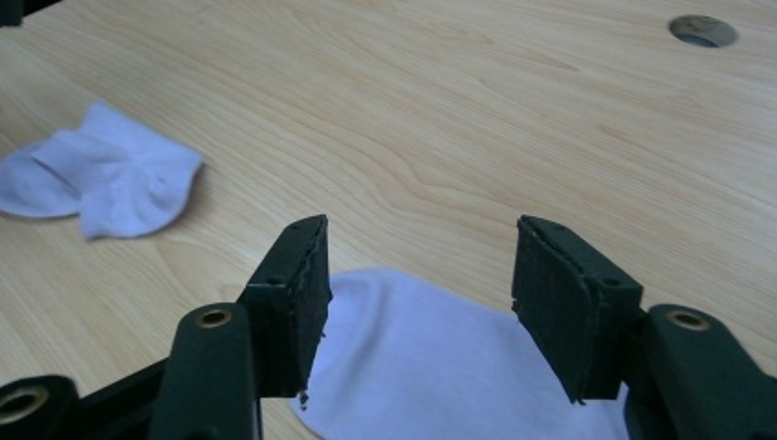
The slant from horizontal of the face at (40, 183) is 28 deg.
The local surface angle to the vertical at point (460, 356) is 88 deg.
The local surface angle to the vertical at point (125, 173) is 87 deg.
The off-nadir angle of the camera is 36 deg.
